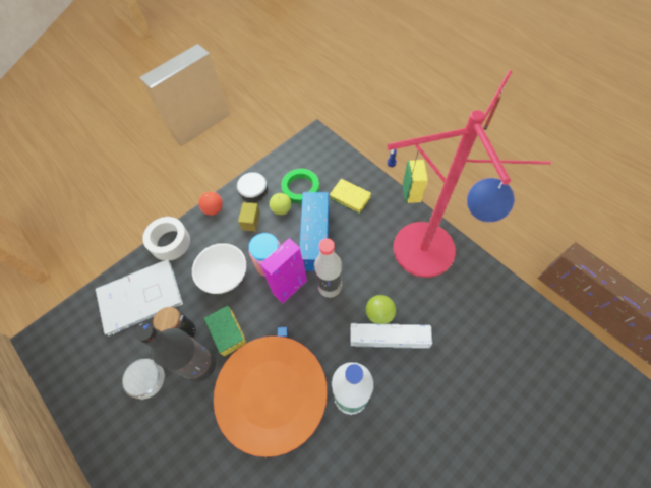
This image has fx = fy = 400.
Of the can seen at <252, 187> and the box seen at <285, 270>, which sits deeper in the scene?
Farther: the can
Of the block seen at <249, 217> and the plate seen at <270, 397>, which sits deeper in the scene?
Farther: the block
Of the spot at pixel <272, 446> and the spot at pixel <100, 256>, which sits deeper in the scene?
Farther: the spot at pixel <100, 256>
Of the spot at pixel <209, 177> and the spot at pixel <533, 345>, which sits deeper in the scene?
Farther: the spot at pixel <209, 177>
